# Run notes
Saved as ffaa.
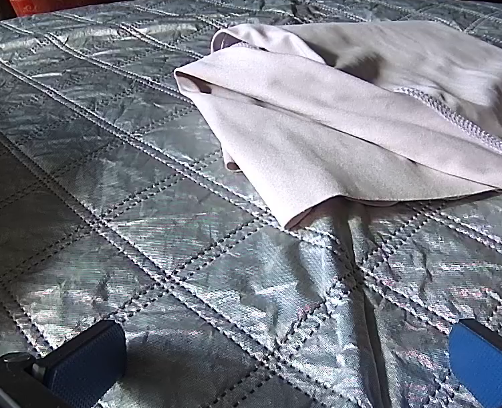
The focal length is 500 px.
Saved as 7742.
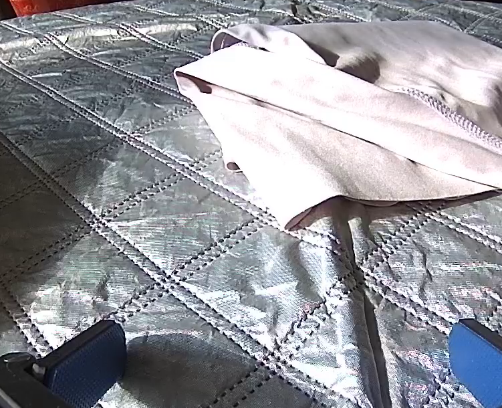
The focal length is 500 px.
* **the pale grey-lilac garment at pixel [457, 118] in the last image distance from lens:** 21.6 centimeters
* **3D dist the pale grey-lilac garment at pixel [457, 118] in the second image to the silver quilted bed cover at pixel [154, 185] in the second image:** 14.3 centimeters
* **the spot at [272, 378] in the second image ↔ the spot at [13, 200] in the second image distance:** 15.3 centimeters
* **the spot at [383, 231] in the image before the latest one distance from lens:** 19.0 centimeters
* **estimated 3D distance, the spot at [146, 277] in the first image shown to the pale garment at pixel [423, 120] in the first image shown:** 14.1 centimeters
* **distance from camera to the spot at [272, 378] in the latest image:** 14.1 centimeters
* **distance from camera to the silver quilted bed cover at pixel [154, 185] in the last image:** 22.2 centimeters
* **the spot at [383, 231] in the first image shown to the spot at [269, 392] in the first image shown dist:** 8.3 centimeters
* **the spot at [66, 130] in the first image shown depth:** 26.8 centimeters
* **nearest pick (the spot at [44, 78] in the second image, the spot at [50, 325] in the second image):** The spot at [50, 325] in the second image
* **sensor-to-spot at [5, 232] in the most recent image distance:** 20.1 centimeters
